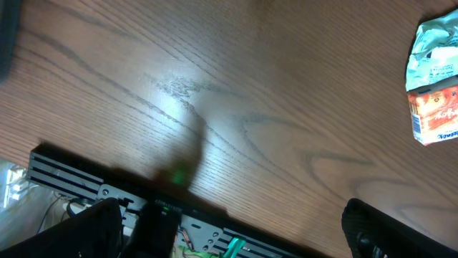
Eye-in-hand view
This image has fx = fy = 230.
**Question:** What forward advance puts the fingertips level with the orange pack at x=433, y=99?
**Answer:** 19.1 centimeters

**Question:** can u tell if the orange pack at x=433, y=99 is left or right of gripper
**Answer:** right

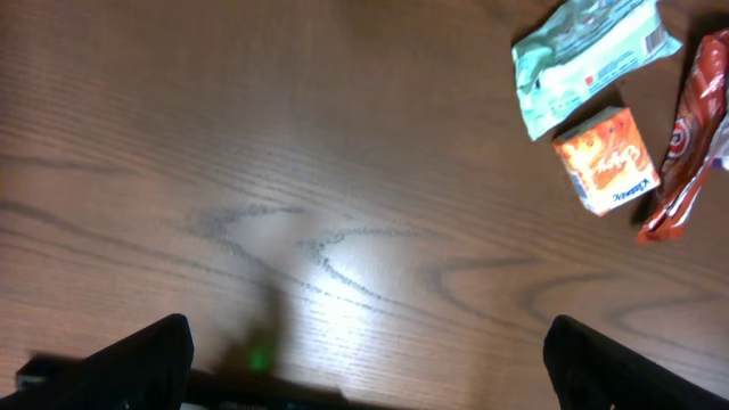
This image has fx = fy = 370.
**Question:** What forward advance puts the fingertips level with the glossy red plastic packet at x=697, y=138?
**Answer:** 21.3 centimeters

**Question:** can u tell if the glossy red plastic packet at x=697, y=138 is left or right of gripper
**Answer:** right

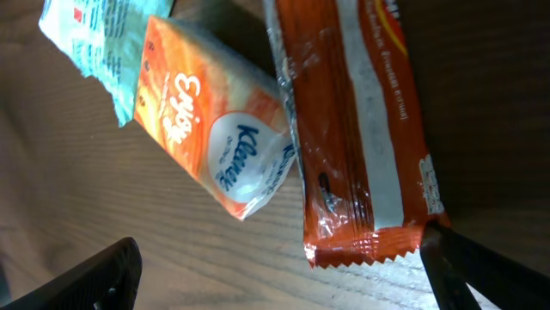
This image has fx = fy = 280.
**Question:** What forward advance puts the fingertips level with the glossy red plastic packet at x=346, y=83?
**Answer:** 0.9 centimeters

**Question:** can u tell if the glossy red plastic packet at x=346, y=83 is left or right of gripper
**Answer:** right

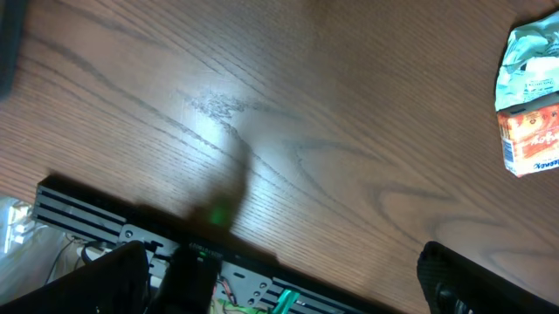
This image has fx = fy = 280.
**Question:** What forward advance puts the fingertips level with the orange pack at x=528, y=120?
**Answer:** 19.1 centimeters

**Question:** can u tell if the orange pack at x=528, y=120 is left or right of gripper
**Answer:** right

